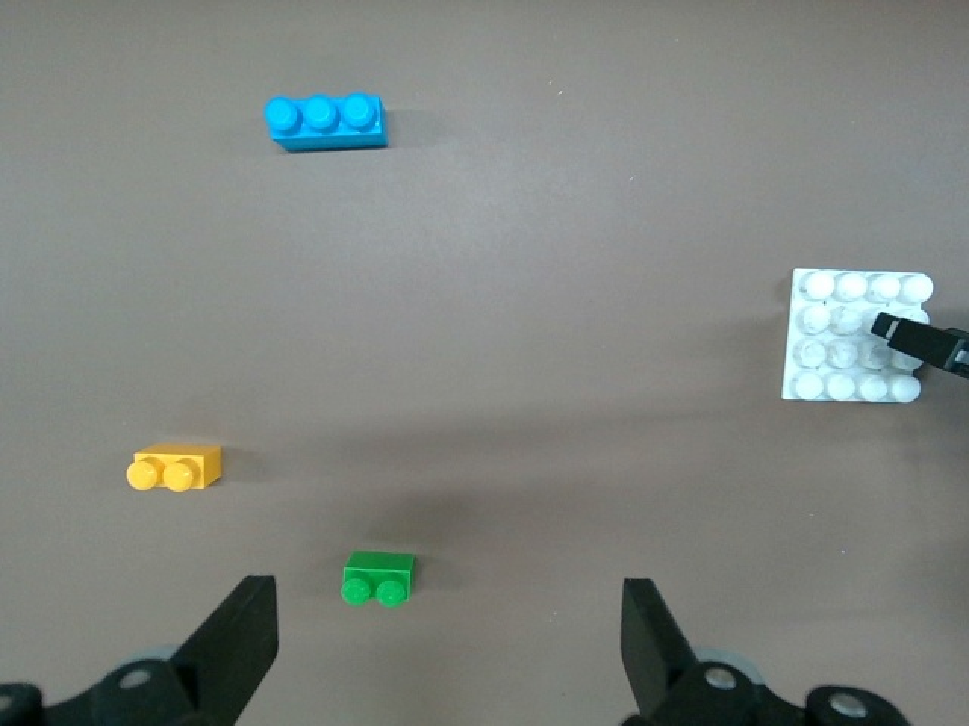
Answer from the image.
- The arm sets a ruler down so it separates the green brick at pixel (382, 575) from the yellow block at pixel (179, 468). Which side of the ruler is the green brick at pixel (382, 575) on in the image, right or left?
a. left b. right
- b
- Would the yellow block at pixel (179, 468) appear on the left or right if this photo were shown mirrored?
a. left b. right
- b
